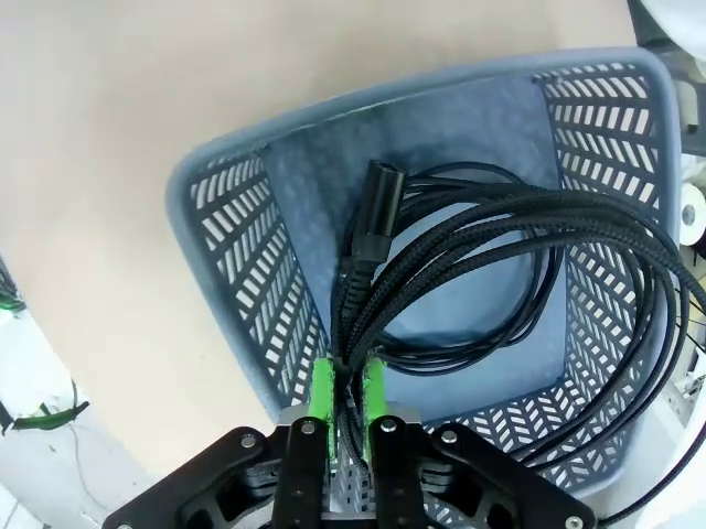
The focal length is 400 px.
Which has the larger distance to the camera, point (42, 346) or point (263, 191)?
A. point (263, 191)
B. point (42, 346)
B.
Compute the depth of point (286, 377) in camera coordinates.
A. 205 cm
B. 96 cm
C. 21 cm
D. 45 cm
C.
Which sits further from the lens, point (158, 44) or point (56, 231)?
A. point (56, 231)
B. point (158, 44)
A.
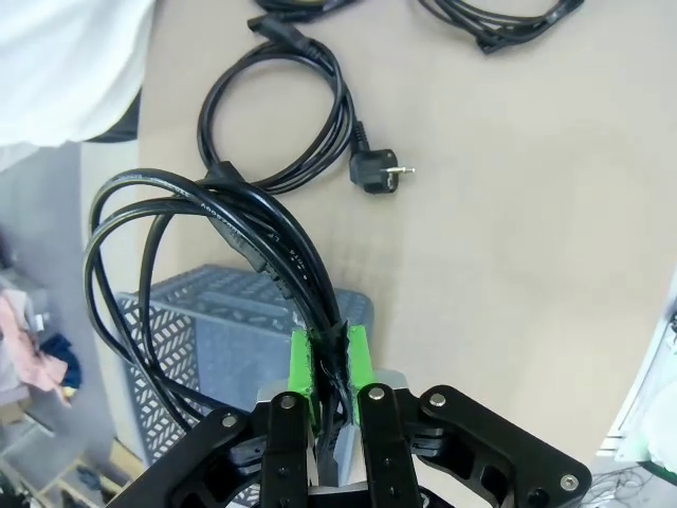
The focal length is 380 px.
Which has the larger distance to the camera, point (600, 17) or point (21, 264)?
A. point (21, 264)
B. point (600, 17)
A.
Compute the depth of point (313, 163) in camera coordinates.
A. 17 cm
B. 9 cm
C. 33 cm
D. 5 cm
C.
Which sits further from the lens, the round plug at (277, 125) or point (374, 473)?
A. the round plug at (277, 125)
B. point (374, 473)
A.
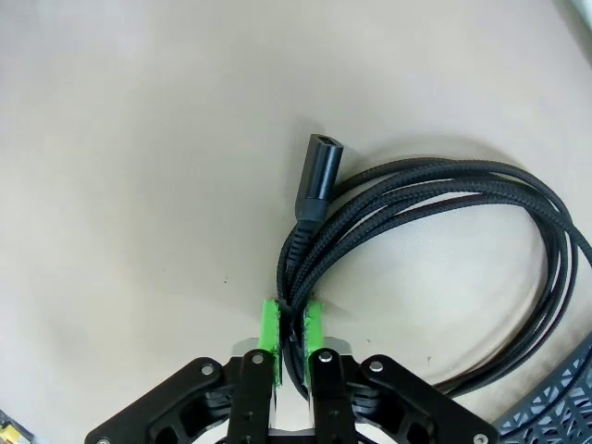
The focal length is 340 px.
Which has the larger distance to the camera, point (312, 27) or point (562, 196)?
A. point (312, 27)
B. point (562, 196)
B.
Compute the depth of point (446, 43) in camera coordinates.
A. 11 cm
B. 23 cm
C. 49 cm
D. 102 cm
A.
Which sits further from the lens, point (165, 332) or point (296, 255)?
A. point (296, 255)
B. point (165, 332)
B.
